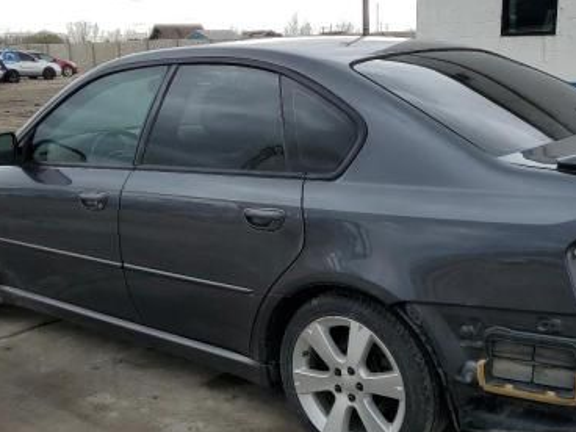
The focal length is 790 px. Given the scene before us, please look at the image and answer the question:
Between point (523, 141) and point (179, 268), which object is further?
point (179, 268)

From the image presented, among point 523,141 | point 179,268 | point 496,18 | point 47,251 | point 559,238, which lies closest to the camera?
point 559,238

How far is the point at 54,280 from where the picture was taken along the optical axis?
13.2 feet

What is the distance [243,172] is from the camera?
314 cm

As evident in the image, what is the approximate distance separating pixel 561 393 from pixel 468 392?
314 millimetres

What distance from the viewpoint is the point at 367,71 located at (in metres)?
3.03

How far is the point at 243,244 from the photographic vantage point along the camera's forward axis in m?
3.07

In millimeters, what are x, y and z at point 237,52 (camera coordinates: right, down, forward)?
(-209, -679, 3339)

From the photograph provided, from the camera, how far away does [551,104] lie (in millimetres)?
3233

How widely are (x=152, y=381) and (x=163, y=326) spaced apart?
445 mm

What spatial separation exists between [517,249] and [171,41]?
159ft

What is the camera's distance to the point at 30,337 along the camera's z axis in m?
4.49

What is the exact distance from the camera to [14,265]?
4270 millimetres

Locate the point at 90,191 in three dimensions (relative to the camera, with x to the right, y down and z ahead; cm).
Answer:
(-91, -11, 369)

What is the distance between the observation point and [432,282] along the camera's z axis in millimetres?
2544

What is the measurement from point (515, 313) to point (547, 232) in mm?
274

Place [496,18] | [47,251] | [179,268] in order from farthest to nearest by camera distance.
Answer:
[496,18] → [47,251] → [179,268]

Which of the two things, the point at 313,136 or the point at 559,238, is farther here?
the point at 313,136

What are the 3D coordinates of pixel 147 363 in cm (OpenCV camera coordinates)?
(-71, 75, 405)

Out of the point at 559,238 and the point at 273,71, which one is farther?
the point at 273,71

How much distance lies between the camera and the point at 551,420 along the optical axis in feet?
8.01

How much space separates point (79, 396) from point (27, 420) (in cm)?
27

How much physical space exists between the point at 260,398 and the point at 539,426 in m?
1.49
